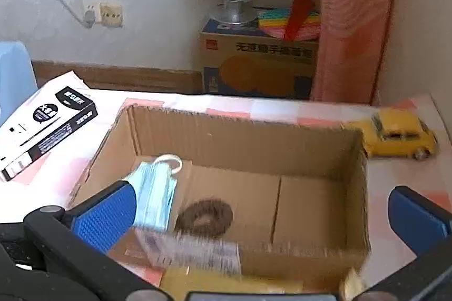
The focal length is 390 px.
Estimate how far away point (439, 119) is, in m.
0.482
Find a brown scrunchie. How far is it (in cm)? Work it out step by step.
Pixel: (205, 216)
Edges: (179, 212), (232, 222)
Apparent span = √((232 − 179)² + (222 − 212)²) = 54 px
Actual span ≈ 4.9 cm
Distance from the camera = focal length × actual span / apparent span = 390 × 4.9 / 54 = 35.4 cm
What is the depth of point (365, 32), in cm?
83.6
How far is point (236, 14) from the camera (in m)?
1.139
